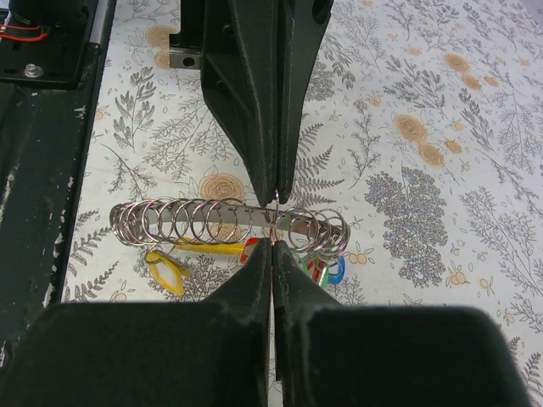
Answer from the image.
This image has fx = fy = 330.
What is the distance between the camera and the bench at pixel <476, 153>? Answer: 385 mm
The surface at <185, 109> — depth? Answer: 326 mm
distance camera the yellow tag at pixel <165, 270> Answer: 241 mm
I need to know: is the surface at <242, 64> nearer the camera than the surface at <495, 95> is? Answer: Yes
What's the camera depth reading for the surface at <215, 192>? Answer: 288 mm
